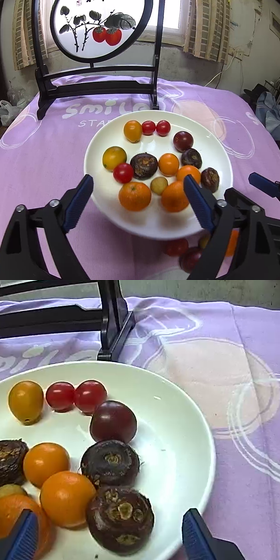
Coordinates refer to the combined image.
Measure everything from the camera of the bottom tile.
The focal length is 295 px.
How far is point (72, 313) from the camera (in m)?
0.38
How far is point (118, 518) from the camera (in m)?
0.17
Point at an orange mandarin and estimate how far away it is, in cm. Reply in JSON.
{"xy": [67, 499], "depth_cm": 18.3}
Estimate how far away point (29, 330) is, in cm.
40.8
